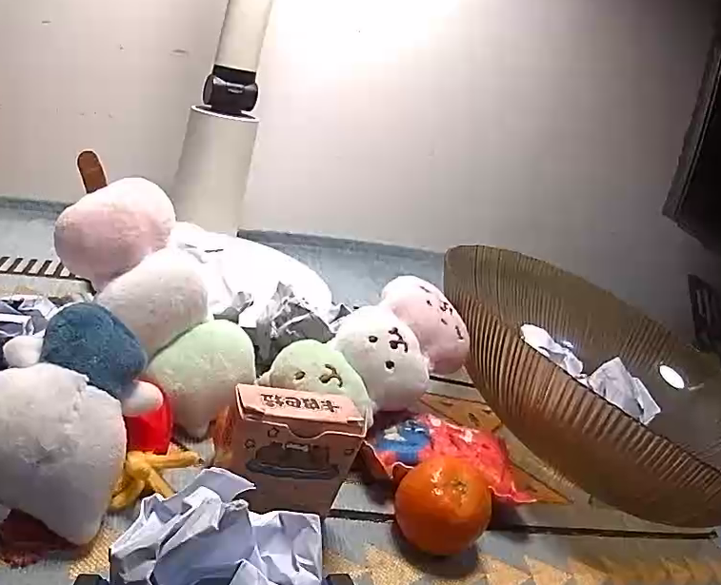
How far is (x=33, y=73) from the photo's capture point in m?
0.380

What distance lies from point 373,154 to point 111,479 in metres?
0.370

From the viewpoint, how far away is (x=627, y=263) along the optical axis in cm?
58.3

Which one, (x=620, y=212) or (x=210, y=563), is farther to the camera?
(x=620, y=212)

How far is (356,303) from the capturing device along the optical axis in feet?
1.454

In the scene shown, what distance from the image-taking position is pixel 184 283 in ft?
0.784

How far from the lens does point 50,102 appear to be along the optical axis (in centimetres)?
39.3

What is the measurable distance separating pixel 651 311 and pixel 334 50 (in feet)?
1.427

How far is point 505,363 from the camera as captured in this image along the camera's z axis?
278 mm

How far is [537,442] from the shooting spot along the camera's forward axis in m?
0.281

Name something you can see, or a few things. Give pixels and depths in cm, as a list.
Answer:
- lamp post (225, 117): 35.8 cm

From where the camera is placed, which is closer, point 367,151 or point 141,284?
point 141,284

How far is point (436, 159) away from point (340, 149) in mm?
84

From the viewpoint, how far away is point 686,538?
0.306m

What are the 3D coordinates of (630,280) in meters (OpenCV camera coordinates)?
(0.294, -0.029, 0.592)

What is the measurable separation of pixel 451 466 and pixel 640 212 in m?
0.457

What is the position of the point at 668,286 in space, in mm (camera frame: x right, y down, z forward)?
(355, -28, 609)
